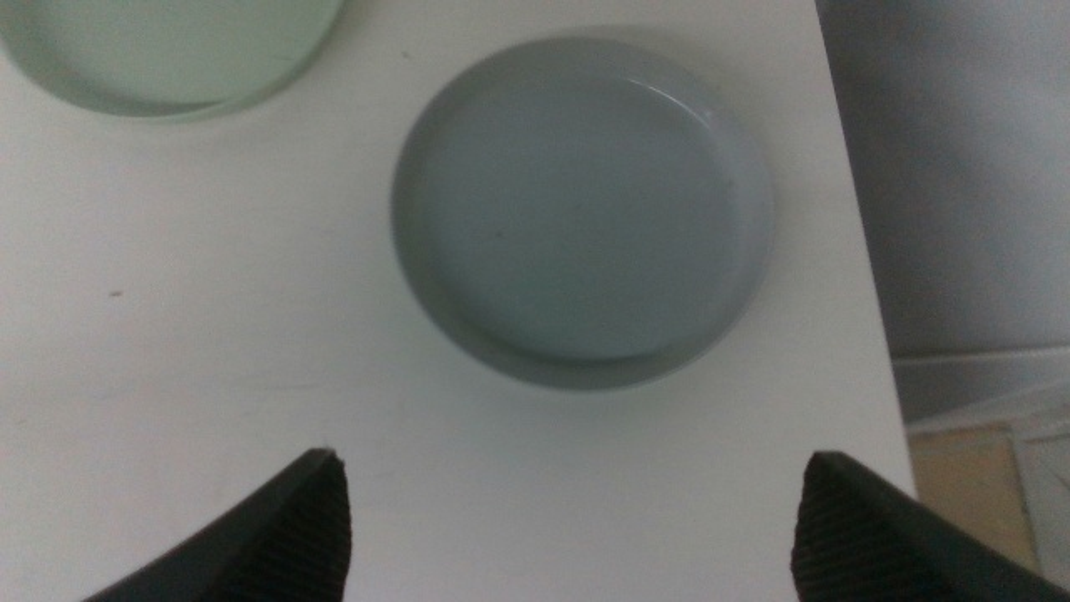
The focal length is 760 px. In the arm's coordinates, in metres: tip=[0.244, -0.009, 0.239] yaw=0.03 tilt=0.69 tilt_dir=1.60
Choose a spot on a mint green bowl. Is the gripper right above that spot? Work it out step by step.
Mint green bowl: pixel (168, 49)
Where the gripper would land: (550, 543)
Error right in the image ≈ -0.208 m
Error up in the image ≈ 0.253 m
Image right, in the arm's axes = (cos(yaw), sin(yaw)) = (cos(0.03), sin(0.03)) = (1.000, 0.030)
Image up, in the arm's axes = (-sin(yaw), cos(yaw)) = (-0.030, 1.000)
Move = error right × image right + error up × image up = -0.208 × (1.000, 0.030) + 0.253 × (-0.030, 1.000) = (-0.216, 0.247) m
Goal = tip + move = (0.244, -0.009) + (-0.216, 0.247) = (0.028, 0.238) m
Length of the move = √((-0.216)² + 0.247²) = 0.328 m
Lined up (within 0.02 m)? 0.328 ≥ 0.02, so no
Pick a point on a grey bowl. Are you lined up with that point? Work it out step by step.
Grey bowl: pixel (584, 211)
Where the gripper would land: (550, 543)
Error right in the image ≈ 0.017 m
Error up in the image ≈ 0.164 m
Image right, in the arm's axes = (cos(yaw), sin(yaw)) = (cos(0.03), sin(0.03)) = (1.000, 0.030)
Image up, in the arm's axes = (-sin(yaw), cos(yaw)) = (-0.030, 1.000)
Move = error right × image right + error up × image up = 0.017 × (1.000, 0.030) + 0.164 × (-0.030, 1.000) = (0.012, 0.165) m
Goal = tip + move = (0.244, -0.009) + (0.012, 0.165) = (0.256, 0.156) m
Length of the move = √(0.012² + 0.165²) = 0.165 m
Lined up (within 0.02 m)? 0.165 ≥ 0.02, so no
